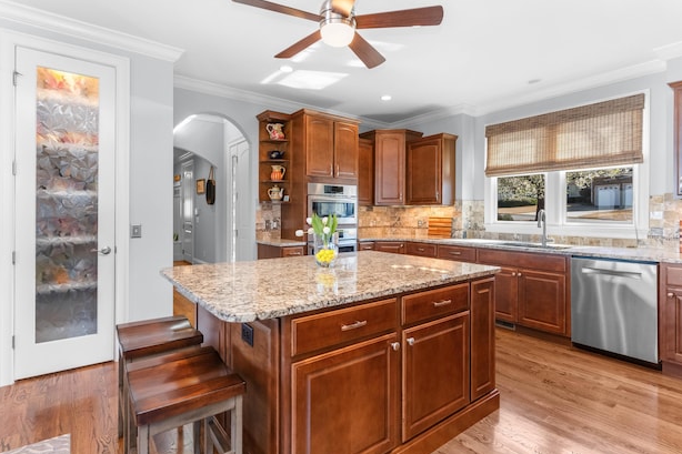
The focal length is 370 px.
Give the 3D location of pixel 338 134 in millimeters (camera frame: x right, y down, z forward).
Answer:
(-36, -1184, 4707)

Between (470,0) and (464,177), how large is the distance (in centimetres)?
283

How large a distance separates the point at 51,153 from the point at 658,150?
5.33 meters

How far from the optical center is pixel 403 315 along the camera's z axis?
5.80 ft

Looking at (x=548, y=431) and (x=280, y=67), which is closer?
(x=548, y=431)

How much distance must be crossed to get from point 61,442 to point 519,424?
8.48 feet

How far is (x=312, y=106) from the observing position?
5122 millimetres

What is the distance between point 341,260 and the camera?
2691mm

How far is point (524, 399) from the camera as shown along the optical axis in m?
2.46

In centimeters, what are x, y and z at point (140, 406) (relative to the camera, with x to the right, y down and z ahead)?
(-66, 59, 121)

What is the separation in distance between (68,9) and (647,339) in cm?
514

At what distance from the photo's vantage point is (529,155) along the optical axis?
14.8ft

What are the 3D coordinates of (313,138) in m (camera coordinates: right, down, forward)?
(-0.33, -1.09, 4.49)

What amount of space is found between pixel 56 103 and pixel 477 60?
3.67 meters

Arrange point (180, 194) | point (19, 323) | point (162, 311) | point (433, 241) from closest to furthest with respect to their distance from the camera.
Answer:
point (19, 323), point (162, 311), point (433, 241), point (180, 194)

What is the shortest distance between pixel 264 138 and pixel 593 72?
12.3ft

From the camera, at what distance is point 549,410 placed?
2330mm

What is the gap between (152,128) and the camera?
327cm

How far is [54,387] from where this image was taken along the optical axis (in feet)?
8.65

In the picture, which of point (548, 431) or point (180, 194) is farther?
point (180, 194)

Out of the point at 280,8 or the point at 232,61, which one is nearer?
the point at 280,8

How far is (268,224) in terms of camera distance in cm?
483

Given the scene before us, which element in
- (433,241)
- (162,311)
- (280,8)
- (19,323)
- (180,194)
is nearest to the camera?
(280,8)
